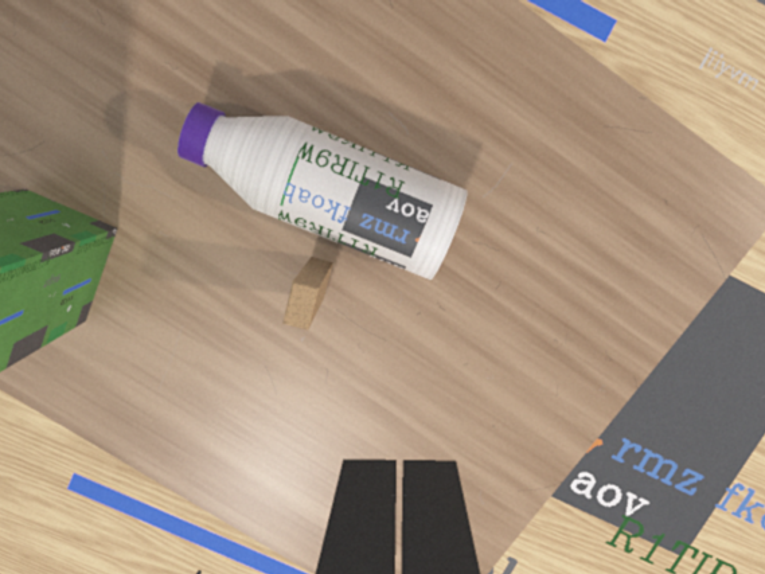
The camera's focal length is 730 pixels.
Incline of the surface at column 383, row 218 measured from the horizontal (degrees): 4
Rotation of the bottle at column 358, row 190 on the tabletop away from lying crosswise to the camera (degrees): 22
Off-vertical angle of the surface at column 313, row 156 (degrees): 58
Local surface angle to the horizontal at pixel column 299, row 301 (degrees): 0
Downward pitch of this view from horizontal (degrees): 78
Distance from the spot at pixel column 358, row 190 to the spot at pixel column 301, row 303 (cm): 6
